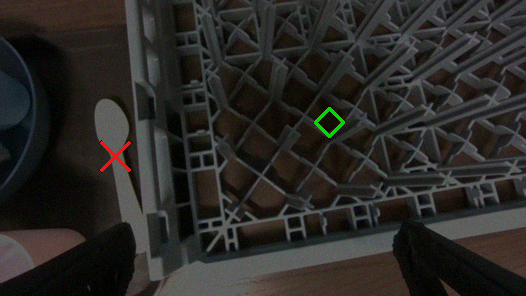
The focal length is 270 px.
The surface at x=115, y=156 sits 23.3 cm from the gripper's fingertips.
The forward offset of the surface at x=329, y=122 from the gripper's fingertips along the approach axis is 20.7 cm.
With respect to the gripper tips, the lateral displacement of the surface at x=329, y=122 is 7.4 cm right.
